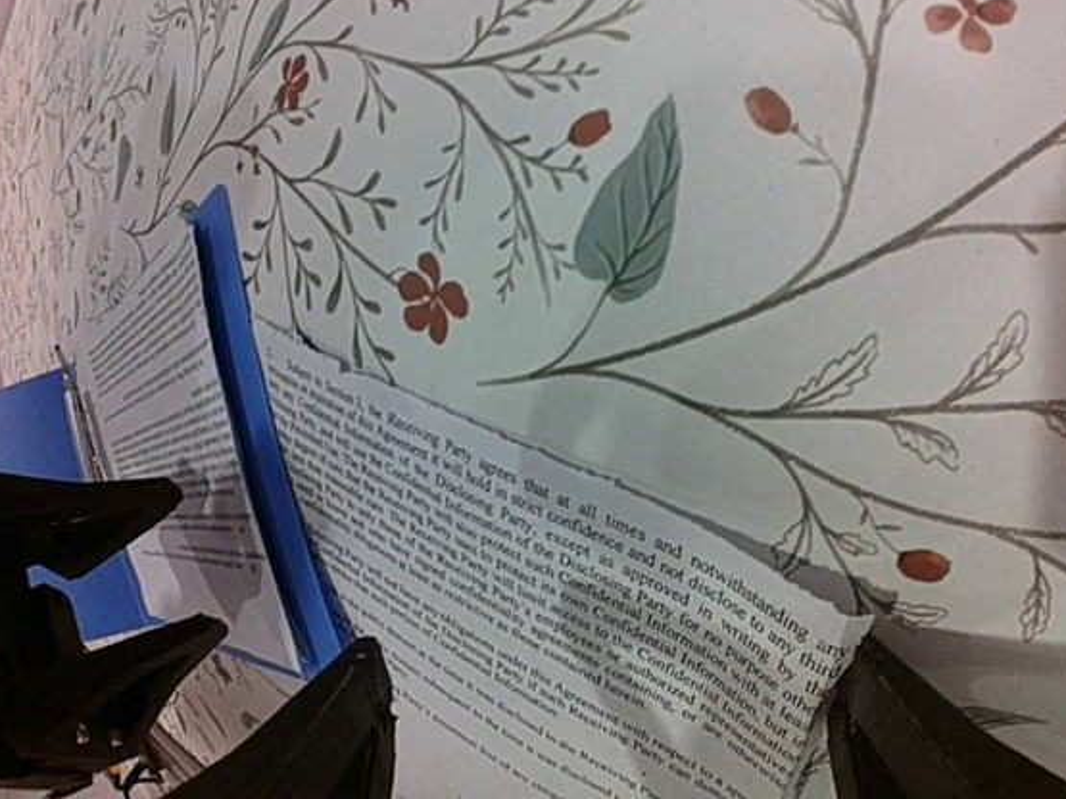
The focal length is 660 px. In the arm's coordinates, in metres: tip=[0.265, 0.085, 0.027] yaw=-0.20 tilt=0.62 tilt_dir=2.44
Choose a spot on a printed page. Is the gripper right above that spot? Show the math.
Printed page: pixel (584, 646)
Going straight down, the gripper lands at: (670, 612)
Offset right in the picture ≈ -0.019 m
Offset up in the picture ≈ -0.014 m
Picture right, in the arm's axes = (cos(yaw), sin(yaw)) = (cos(-0.20), sin(-0.20)) = (0.980, -0.199)
Picture up, in the arm's axes = (-sin(yaw), cos(yaw)) = (0.199, 0.980)
Move = offset right × picture right + offset up × picture up = -0.019 × (0.980, -0.199) + (-0.014) × (0.199, 0.980) = (-0.021, -0.010) m
Goal = tip + move = (0.265, 0.085) + (-0.021, -0.010) = (0.244, 0.075) m
Distance to move = √((-0.021)² + (-0.010)²) = 0.023 m
Lined up (within 0.02 m)? 0.023 ≥ 0.02, so no
